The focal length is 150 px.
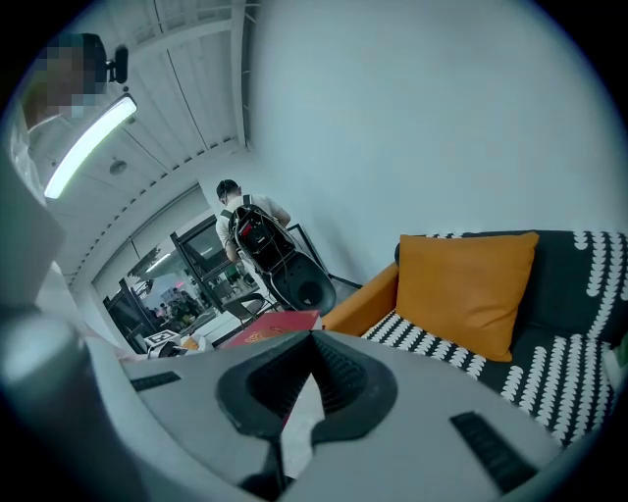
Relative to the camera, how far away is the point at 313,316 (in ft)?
1.025

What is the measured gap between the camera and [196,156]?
1746mm

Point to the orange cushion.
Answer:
(471, 290)

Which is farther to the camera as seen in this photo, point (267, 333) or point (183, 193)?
point (183, 193)

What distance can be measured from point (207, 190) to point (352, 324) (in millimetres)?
2557

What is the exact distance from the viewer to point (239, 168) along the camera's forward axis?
2019 millimetres

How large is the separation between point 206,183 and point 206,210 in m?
0.435

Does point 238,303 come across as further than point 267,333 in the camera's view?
Yes

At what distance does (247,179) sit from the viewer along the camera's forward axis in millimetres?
2073

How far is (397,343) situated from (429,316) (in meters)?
0.163

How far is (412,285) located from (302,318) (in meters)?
0.497

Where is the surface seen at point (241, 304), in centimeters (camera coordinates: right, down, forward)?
(-79.9, 56.7, 148.2)

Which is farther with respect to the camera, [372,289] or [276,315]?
[372,289]

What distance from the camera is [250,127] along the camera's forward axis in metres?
1.541

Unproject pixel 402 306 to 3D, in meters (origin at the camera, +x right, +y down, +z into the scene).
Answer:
(0.397, 0.244, 0.595)

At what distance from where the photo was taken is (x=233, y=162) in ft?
6.477

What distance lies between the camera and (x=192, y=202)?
1.989 metres

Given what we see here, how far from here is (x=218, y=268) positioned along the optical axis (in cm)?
223.7
